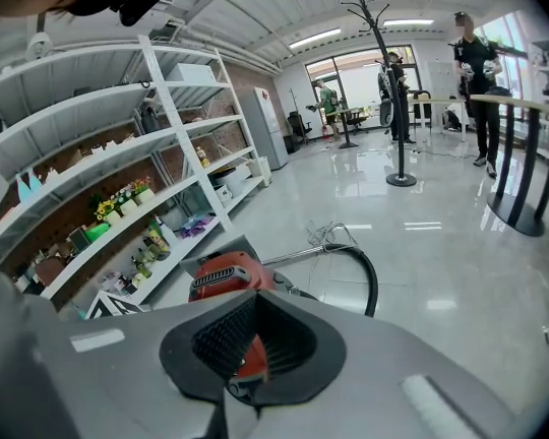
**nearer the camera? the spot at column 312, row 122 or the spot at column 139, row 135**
The spot at column 139, row 135 sits closer.

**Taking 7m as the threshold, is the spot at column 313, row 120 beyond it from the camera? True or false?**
false

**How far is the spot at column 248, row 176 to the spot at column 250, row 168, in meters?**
approx 0.65m

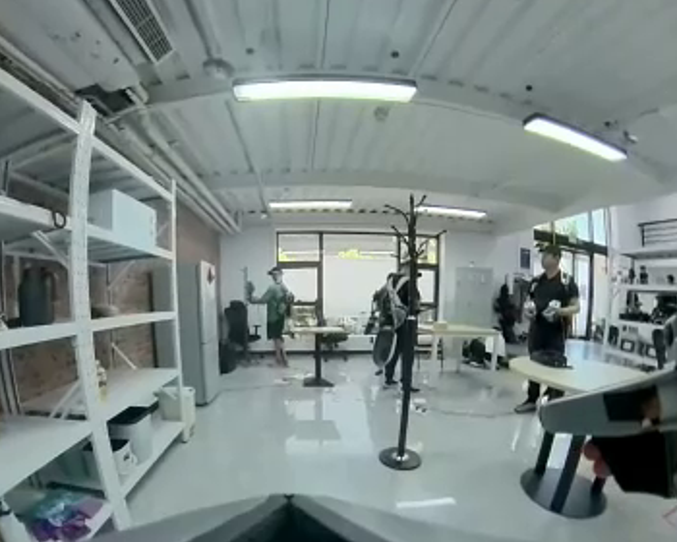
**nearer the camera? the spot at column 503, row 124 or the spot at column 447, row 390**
The spot at column 503, row 124 sits closer.

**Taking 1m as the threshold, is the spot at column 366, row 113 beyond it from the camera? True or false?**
true

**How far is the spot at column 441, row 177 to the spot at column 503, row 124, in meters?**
approx 1.40m

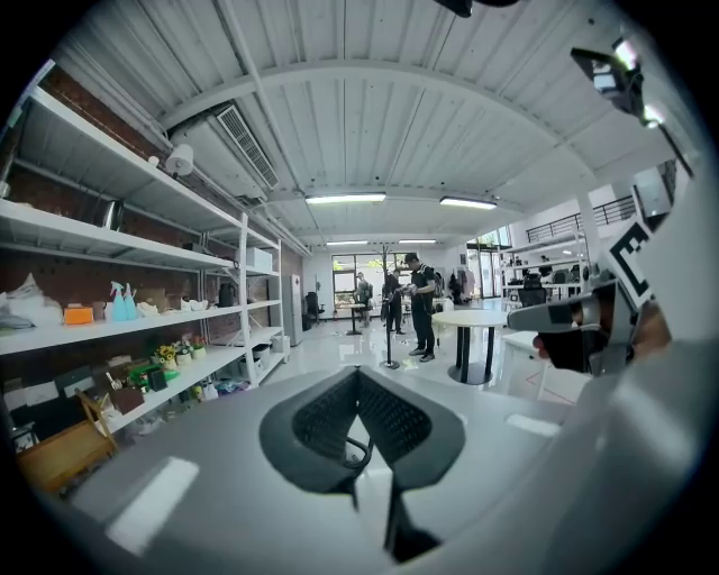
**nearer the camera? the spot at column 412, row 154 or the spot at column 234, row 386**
The spot at column 234, row 386 sits closer.

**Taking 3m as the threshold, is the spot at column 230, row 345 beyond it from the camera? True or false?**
false

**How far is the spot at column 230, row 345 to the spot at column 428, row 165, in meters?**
approx 3.31m

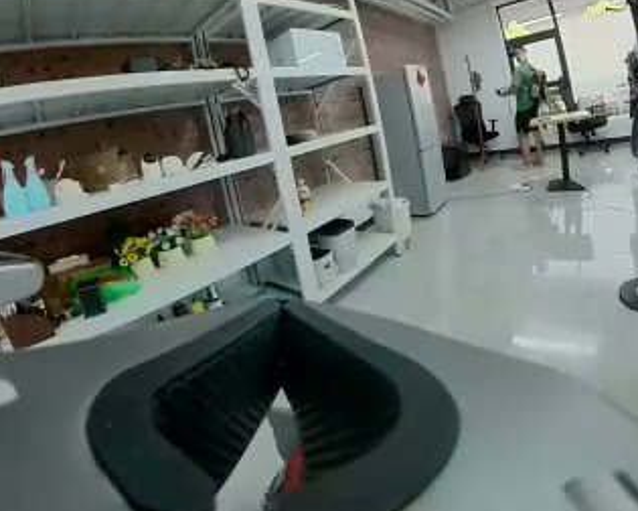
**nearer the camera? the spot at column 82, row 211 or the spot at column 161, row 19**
The spot at column 82, row 211 sits closer.

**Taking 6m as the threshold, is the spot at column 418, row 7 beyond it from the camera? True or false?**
false

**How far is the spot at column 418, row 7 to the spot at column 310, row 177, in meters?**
approx 3.06m

